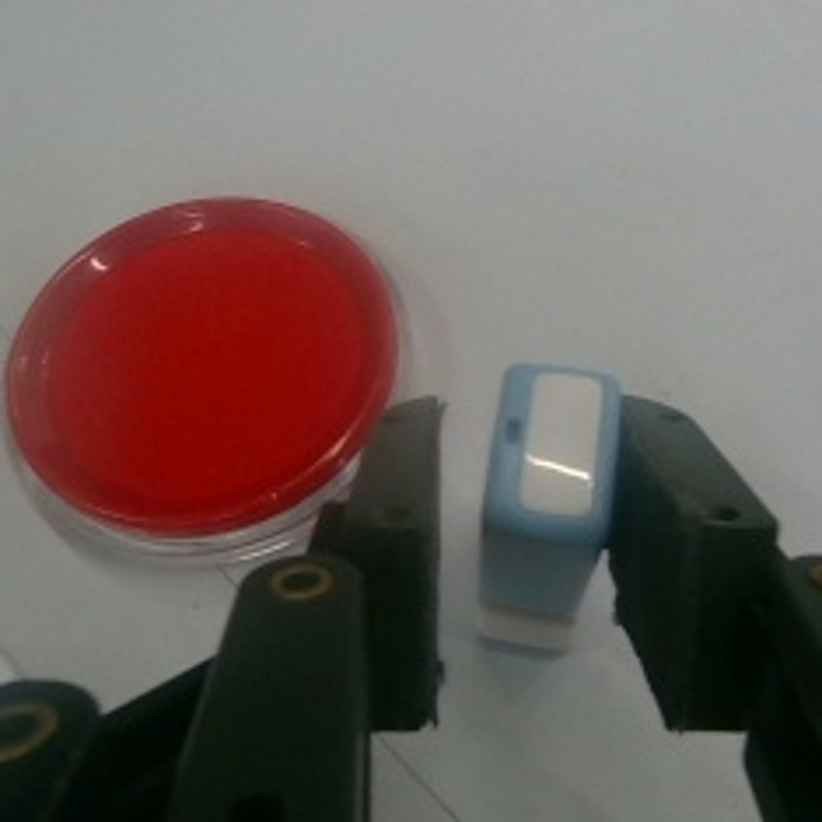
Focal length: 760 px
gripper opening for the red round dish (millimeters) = 75
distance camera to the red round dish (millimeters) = 150
